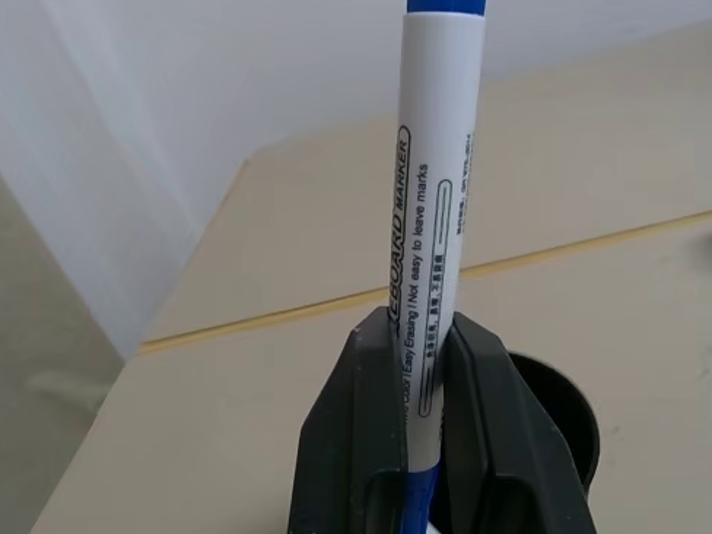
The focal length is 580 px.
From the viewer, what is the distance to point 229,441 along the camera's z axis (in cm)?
36.7

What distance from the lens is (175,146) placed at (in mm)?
1192

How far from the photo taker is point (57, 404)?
3.281 ft

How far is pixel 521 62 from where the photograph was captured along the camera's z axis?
107.4cm

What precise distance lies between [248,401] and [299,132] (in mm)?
843

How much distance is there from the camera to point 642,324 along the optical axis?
35.2cm

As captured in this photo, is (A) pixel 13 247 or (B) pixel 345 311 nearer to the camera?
(B) pixel 345 311

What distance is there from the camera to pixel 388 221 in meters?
0.588

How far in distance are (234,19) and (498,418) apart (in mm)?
1126

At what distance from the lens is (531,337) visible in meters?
0.371

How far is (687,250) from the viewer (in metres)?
0.404

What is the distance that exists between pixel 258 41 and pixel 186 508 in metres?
0.953

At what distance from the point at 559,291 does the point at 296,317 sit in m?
0.208

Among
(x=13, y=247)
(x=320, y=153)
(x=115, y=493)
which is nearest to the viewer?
(x=115, y=493)

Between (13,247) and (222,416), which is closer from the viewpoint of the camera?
(222,416)

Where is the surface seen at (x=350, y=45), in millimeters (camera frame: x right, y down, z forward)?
(-10, -408, 1087)

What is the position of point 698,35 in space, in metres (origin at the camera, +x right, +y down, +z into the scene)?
(0.490, -0.331, 0.827)
